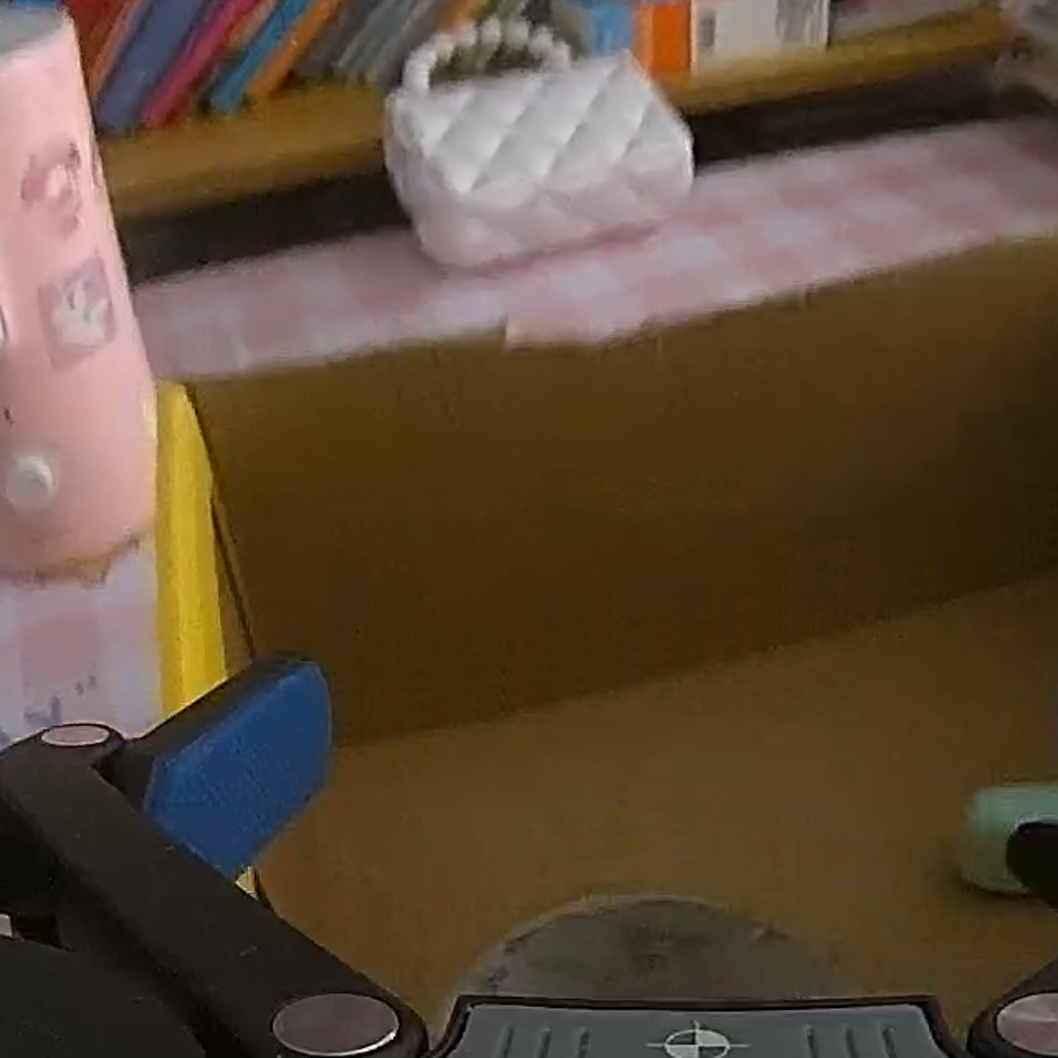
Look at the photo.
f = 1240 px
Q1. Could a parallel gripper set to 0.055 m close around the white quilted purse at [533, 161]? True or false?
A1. False.

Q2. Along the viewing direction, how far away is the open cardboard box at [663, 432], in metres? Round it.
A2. Roughly 0.28 m.

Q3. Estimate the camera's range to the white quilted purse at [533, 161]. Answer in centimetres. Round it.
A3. Roughly 52 cm.

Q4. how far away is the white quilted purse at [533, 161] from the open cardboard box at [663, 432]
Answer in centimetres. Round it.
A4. Roughly 26 cm.

